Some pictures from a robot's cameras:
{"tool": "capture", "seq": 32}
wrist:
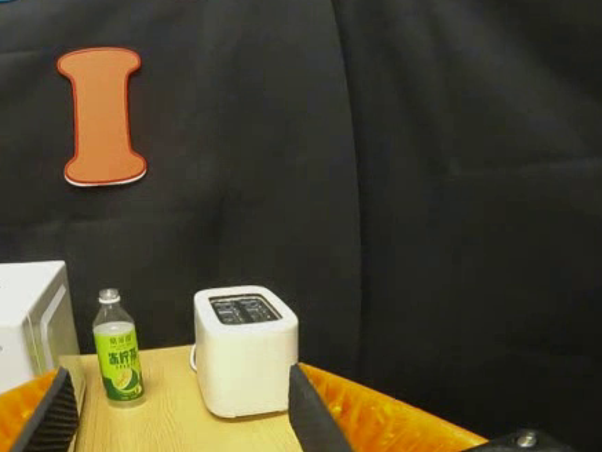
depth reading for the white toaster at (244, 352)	531 mm.
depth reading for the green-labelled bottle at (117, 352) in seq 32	559 mm.
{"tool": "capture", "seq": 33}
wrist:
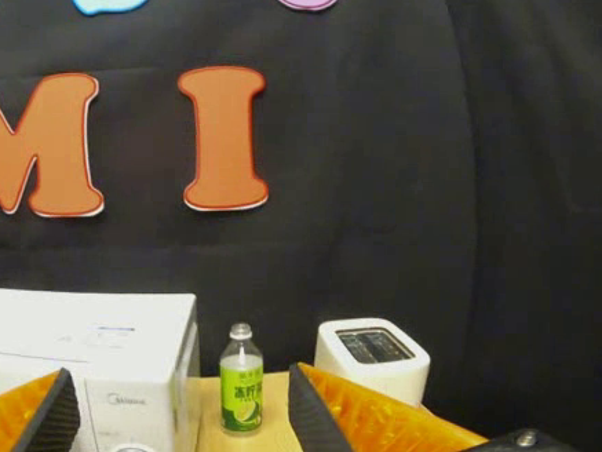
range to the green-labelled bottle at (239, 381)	587 mm.
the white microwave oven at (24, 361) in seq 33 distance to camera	345 mm.
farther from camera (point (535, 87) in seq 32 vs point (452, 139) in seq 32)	Point (452, 139) in seq 32.
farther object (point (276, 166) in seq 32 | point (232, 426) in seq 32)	Point (276, 166) in seq 32.
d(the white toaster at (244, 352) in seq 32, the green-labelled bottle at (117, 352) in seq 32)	186 mm.
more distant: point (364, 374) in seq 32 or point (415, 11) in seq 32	Point (364, 374) in seq 32.
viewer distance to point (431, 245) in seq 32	884 mm.
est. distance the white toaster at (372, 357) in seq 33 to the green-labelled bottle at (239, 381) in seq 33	188 mm.
